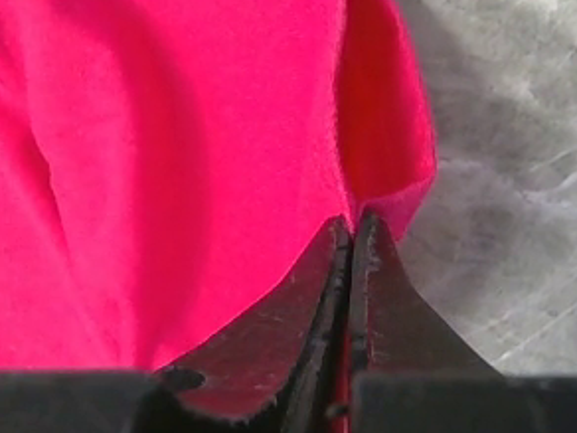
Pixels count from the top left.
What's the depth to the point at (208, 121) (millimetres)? 207 mm
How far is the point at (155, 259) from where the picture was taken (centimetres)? 21.6 cm
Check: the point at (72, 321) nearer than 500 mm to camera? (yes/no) Yes
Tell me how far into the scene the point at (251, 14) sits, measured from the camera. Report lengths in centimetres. 19.4 cm
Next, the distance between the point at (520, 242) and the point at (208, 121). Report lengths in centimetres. 8.9 cm
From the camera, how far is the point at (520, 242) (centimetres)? 20.3 cm
